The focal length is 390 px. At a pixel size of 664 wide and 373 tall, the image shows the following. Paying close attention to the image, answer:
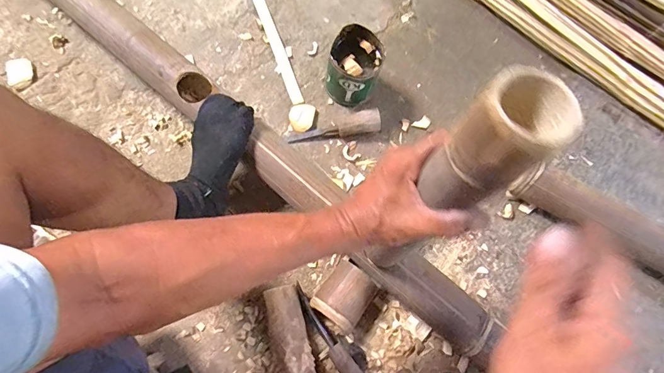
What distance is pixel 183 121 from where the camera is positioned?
0.743 meters

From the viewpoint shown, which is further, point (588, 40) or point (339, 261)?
point (588, 40)

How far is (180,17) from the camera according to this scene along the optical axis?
2.650ft

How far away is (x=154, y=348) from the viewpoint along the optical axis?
2.011 feet

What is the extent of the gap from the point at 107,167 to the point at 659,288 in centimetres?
88.6

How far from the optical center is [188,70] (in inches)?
25.52

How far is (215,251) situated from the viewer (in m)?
0.317

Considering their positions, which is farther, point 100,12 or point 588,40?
point 588,40

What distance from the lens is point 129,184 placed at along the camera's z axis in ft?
1.451

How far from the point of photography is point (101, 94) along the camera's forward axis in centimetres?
74.6

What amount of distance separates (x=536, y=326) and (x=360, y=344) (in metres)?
0.471

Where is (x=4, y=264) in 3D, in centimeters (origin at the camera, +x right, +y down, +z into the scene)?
(-19.3, 4.6, 23.0)

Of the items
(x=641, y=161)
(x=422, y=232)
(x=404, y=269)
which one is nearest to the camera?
(x=422, y=232)

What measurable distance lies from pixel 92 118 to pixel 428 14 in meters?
0.707

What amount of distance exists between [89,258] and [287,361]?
389 mm

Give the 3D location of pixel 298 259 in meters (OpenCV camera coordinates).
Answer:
(-0.030, 0.066, 0.354)

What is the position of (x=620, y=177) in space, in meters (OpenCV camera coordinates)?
(0.552, -0.016, 0.746)

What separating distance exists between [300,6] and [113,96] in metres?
0.419

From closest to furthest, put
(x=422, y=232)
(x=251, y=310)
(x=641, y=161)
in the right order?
(x=422, y=232), (x=251, y=310), (x=641, y=161)

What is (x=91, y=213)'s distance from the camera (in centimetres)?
38.8

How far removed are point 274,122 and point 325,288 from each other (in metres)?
0.326

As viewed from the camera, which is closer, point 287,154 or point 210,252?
point 210,252

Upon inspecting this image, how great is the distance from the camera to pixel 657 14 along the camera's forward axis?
80.3cm
